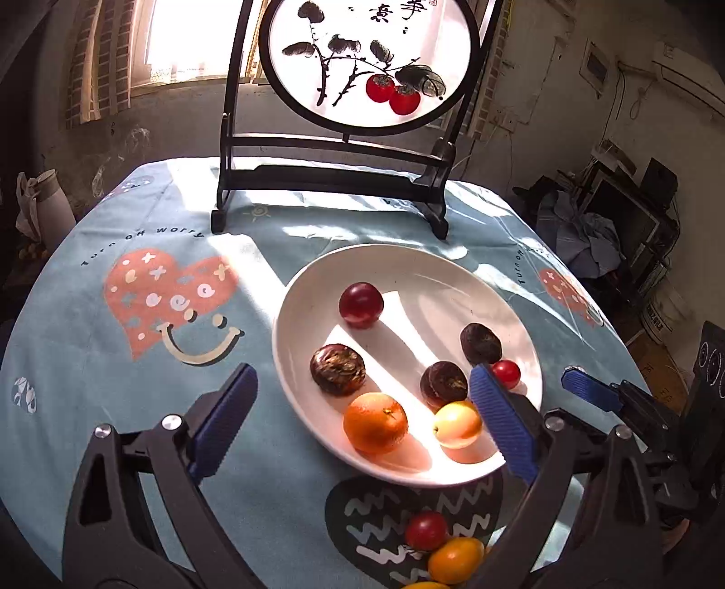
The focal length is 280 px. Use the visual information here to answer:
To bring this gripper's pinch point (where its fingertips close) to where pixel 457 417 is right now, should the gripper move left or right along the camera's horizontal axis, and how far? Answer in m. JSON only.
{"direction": "right", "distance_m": 0.068}

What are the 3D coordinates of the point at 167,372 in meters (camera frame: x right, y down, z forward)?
(-0.158, 0.069, 0.178)

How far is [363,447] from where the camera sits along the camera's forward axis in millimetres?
158

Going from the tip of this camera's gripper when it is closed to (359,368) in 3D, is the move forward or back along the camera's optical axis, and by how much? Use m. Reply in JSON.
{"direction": "forward", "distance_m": 0.072}

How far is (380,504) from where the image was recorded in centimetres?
15.1

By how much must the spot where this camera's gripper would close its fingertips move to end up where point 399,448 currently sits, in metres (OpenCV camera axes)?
(0.028, 0.084, 0.049)

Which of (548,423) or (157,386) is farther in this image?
(157,386)

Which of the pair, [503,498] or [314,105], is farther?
[314,105]

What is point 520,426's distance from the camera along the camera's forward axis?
0.070 metres

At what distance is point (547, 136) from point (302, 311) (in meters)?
1.483

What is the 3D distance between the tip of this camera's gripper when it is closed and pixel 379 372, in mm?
106

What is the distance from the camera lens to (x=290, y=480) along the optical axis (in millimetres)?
152

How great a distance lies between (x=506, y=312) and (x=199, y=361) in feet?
1.039

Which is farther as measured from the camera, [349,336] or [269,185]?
[269,185]

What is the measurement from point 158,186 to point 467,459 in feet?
1.887

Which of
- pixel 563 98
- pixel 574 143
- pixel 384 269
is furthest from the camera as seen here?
pixel 574 143

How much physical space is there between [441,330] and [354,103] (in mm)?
321

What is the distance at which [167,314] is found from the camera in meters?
0.213

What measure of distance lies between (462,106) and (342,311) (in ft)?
1.211

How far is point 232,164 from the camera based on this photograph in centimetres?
34.9

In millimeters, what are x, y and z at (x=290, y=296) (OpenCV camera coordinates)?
(-62, 8, 233)

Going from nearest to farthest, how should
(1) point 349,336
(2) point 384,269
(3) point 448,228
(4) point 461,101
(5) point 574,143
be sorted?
(1) point 349,336
(2) point 384,269
(4) point 461,101
(3) point 448,228
(5) point 574,143

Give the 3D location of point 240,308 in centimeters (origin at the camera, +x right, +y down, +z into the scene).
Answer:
(-11.6, 2.0, 24.7)

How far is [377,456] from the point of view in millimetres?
164

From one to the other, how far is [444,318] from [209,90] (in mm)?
999

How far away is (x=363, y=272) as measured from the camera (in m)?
0.305

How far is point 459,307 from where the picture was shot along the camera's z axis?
1.029 ft
